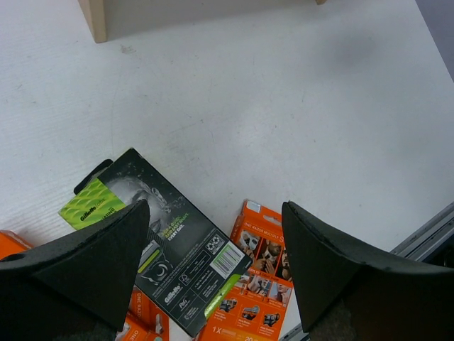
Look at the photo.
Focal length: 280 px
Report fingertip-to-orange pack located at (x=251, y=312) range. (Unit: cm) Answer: 24.8
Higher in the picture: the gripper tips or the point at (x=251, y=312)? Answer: The gripper tips
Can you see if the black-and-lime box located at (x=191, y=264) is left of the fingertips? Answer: Yes
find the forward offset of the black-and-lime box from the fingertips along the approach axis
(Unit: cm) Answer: 2.5
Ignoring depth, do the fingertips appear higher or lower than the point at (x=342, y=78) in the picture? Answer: Lower
